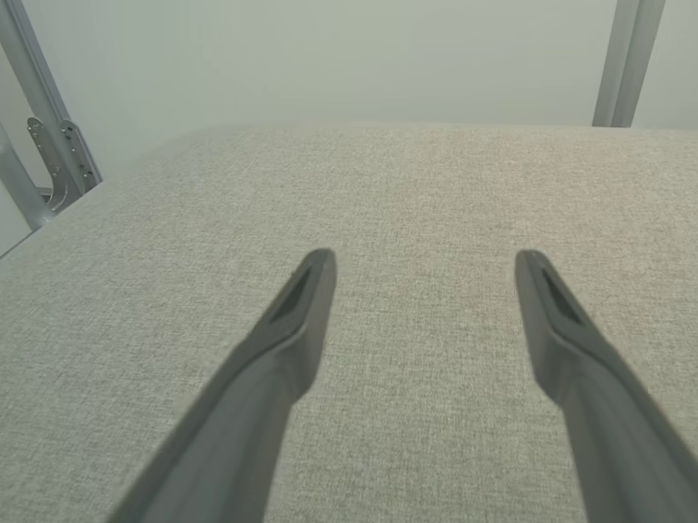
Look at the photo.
[request] Is the point at (511, 450) more distant from the camera than 9 cm? Yes or no?
[reply] yes
[request] Which lies at the greater depth: the point at (486, 283) or the bracket at pixel (42, 151)?
[reply] the bracket at pixel (42, 151)
[request] Measure the bracket at pixel (42, 151) to the point at (511, 450), straight line.
[reply] roughly 88.5 cm
[request] Quick check: how far is the point at (456, 482) from the point at (486, 427)?
[reply] roughly 2.5 cm
